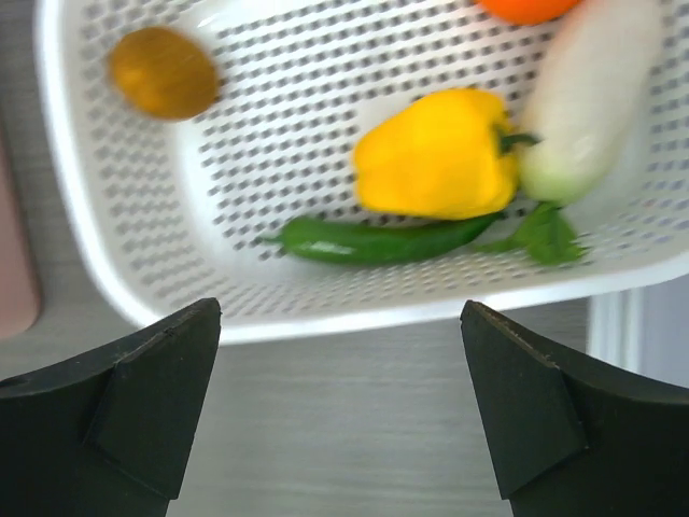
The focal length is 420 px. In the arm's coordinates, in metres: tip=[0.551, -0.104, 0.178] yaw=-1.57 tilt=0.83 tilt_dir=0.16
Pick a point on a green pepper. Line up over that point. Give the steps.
Green pepper: pixel (307, 237)
Spot straight below the gripper: (372, 276)
Offset right in the picture: about -0.042 m
Offset up in the picture: about 0.024 m
Picture right, in the arm's axes = (cos(yaw), sin(yaw)) = (cos(-1.57), sin(-1.57)) = (0.001, -1.000)
Picture up, in the arm's axes = (-sin(yaw), cos(yaw)) = (1.000, 0.001)
Move = offset right * picture right + offset up * picture up = -0.042 * (0.001, -1.000) + 0.024 * (1.000, 0.001) = (0.024, 0.042) m
Goal = tip + move = (0.551, -0.104) + (0.024, 0.042) = (0.575, -0.062) m
Length of the move = sqrt(0.024^2 + 0.042^2) = 0.048 m
Lined up already (within 0.02 m)? 0.048 >= 0.02, so no
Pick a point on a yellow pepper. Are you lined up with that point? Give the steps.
Yellow pepper: pixel (441, 161)
Spot straight below the gripper: (372, 276)
Offset right in the picture: about 0.039 m
Offset up in the picture: about 0.065 m
Picture right, in the arm's axes = (cos(yaw), sin(yaw)) = (cos(-1.57), sin(-1.57)) = (0.001, -1.000)
Picture up, in the arm's axes = (-sin(yaw), cos(yaw)) = (1.000, 0.001)
Move = offset right * picture right + offset up * picture up = 0.039 * (0.001, -1.000) + 0.065 * (1.000, 0.001) = (0.065, -0.039) m
Goal = tip + move = (0.551, -0.104) + (0.065, -0.039) = (0.616, -0.143) m
Length of the move = sqrt(0.065^2 + (-0.039)^2) = 0.076 m
Lined up (within 0.02 m)? 0.076 >= 0.02, so no
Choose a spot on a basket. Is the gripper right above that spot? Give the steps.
Basket: pixel (170, 204)
Spot straight below the gripper: (372, 276)
Offset right in the picture: about -0.144 m
Offset up in the picture: about 0.046 m
Picture right, in the arm's axes = (cos(yaw), sin(yaw)) = (cos(-1.57), sin(-1.57)) = (0.001, -1.000)
Picture up, in the arm's axes = (-sin(yaw), cos(yaw)) = (1.000, 0.001)
Move = offset right * picture right + offset up * picture up = -0.144 * (0.001, -1.000) + 0.046 * (1.000, 0.001) = (0.046, 0.144) m
Goal = tip + move = (0.551, -0.104) + (0.046, 0.144) = (0.597, 0.040) m
Length of the move = sqrt(0.046^2 + 0.144^2) = 0.151 m
Lined up (within 0.02 m)? 0.151 >= 0.02, so no
